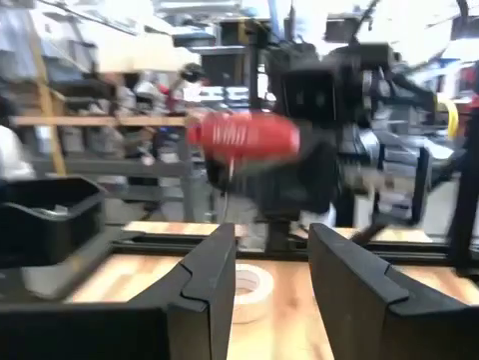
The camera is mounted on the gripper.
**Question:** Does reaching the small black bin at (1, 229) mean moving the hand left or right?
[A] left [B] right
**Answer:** A

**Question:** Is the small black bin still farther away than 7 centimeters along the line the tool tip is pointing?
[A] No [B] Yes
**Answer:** B

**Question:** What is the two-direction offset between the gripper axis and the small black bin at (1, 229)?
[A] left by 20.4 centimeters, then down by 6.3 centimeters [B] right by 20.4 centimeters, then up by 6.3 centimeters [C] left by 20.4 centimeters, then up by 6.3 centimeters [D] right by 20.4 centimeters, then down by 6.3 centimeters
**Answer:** A

